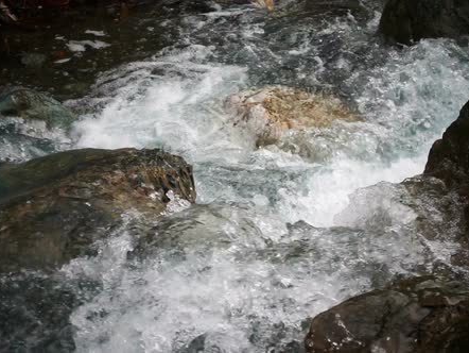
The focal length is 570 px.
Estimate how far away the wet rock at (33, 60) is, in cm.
756.6
